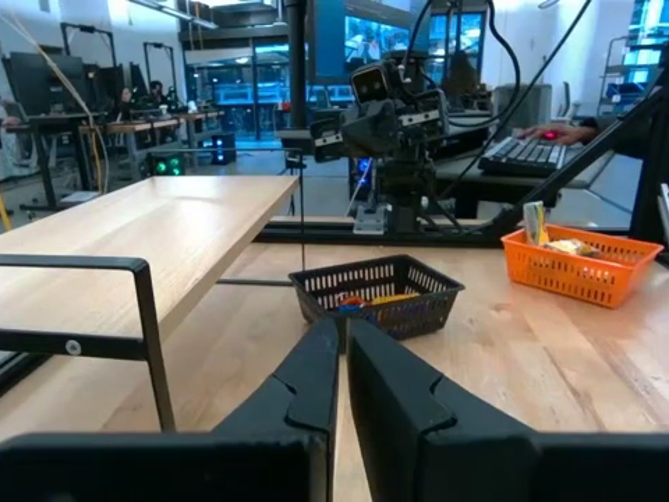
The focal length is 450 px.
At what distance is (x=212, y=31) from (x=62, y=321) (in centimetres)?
449.3

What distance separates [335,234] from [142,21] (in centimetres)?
427.2

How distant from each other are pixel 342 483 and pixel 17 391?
0.985 feet

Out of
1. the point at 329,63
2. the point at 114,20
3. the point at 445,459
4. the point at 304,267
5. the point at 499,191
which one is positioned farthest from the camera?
the point at 114,20

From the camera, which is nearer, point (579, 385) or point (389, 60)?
point (579, 385)

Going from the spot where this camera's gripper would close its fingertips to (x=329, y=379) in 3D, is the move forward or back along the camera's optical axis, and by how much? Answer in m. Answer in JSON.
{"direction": "back", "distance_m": 0.036}

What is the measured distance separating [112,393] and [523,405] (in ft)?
1.14

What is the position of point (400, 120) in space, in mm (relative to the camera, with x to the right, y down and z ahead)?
(81, -163, 575)

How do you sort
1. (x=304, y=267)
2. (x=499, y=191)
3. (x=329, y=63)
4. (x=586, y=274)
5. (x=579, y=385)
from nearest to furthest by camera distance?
1. (x=579, y=385)
2. (x=586, y=274)
3. (x=304, y=267)
4. (x=499, y=191)
5. (x=329, y=63)

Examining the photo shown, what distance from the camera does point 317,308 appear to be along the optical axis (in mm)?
447

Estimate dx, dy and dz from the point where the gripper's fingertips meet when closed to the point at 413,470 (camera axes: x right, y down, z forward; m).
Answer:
(0.010, 0.010, -0.046)

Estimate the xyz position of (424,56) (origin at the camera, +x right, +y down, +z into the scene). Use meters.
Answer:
(0.119, -0.262, 0.621)

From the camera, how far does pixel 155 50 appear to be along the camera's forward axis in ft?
13.14

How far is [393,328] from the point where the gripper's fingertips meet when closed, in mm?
356

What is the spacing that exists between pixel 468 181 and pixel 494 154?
9.8 cm

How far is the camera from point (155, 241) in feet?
1.03

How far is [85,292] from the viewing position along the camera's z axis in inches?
9.05

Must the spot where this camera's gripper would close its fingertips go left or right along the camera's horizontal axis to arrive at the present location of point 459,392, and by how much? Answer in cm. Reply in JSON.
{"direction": "right", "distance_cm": 1.8}

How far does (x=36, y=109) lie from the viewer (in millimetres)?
3220

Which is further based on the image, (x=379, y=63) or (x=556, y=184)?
(x=556, y=184)

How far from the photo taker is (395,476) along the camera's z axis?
7.1 centimetres

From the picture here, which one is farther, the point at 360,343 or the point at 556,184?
the point at 556,184

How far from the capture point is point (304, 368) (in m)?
0.08

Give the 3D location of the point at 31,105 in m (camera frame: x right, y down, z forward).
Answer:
(-2.273, -1.094, 3.189)

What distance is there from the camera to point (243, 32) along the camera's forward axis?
4060 mm

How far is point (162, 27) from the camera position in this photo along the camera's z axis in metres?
4.13

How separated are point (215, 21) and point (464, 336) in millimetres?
4423
